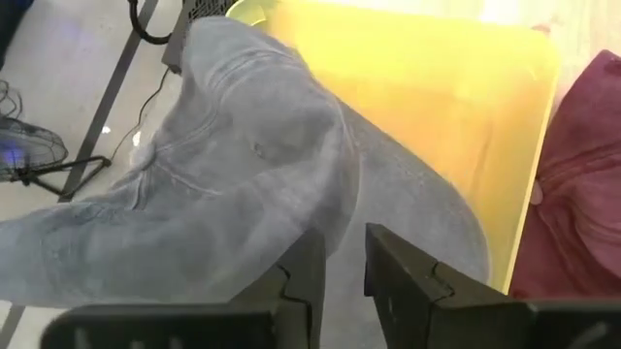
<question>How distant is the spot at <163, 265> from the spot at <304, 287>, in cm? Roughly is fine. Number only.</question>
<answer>9</answer>
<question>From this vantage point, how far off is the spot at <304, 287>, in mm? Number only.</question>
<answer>64</answer>
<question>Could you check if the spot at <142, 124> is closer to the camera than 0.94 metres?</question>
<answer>No.</answer>
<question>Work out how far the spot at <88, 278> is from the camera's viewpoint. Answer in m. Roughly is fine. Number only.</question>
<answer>0.13</answer>
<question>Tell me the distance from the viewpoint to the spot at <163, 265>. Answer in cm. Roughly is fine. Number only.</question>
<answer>13</answer>
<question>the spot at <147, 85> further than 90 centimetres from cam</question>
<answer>Yes.</answer>
